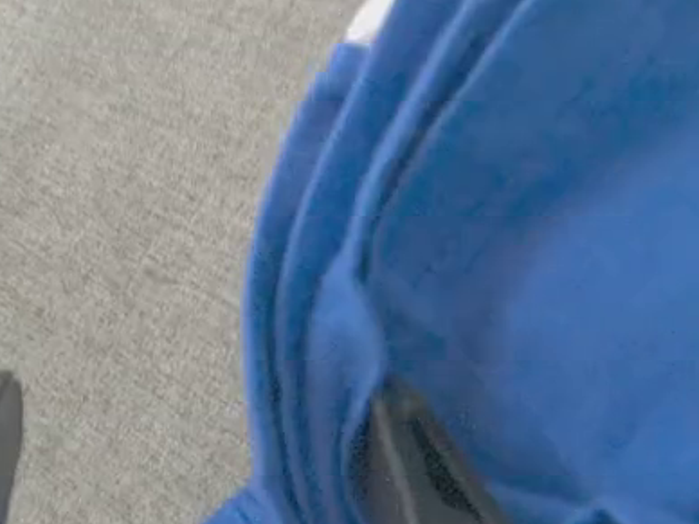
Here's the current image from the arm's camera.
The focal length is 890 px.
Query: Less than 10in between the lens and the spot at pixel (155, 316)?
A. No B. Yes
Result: B
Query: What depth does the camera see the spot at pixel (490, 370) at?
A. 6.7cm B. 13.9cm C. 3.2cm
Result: B
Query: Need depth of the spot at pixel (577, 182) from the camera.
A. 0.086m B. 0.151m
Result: B
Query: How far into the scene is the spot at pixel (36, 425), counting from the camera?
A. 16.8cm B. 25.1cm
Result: A
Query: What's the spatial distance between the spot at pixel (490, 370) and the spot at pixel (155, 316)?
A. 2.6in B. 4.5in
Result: A
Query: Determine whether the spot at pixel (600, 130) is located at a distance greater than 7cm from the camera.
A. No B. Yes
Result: B
